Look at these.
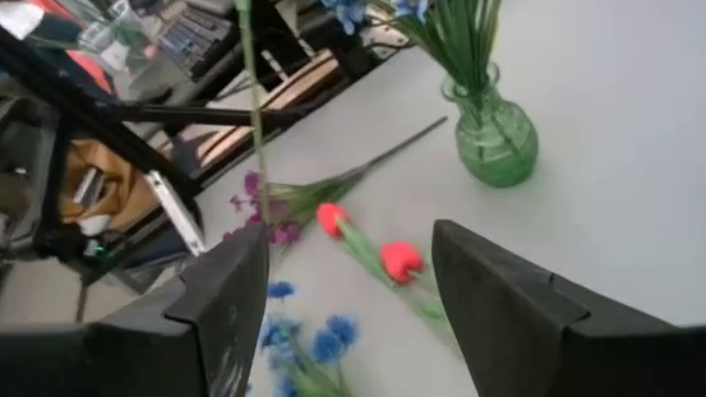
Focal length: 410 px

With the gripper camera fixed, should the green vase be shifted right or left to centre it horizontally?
Left
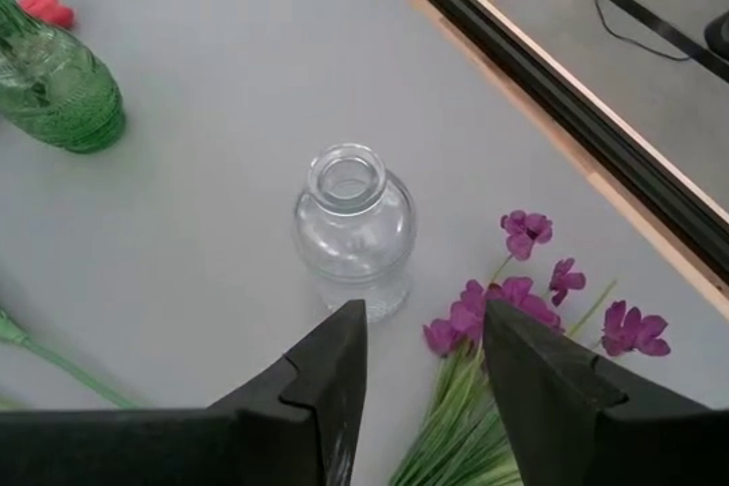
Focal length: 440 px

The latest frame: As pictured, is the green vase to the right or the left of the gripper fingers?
Left
